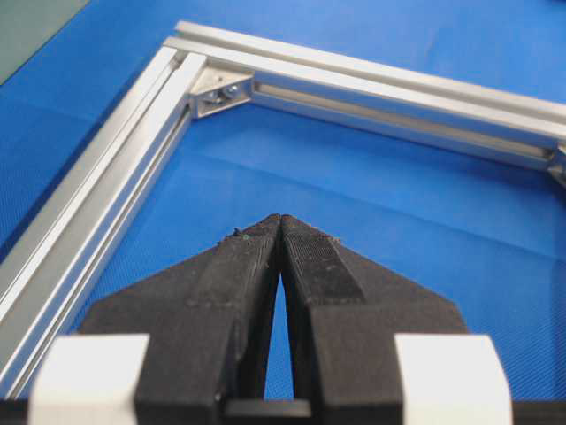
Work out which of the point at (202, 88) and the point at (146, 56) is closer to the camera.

The point at (202, 88)

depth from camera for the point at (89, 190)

25.8 cm

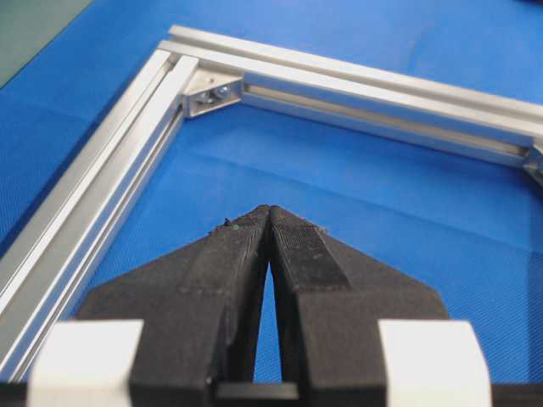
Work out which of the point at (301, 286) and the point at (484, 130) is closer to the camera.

The point at (301, 286)

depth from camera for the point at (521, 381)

23.8 cm

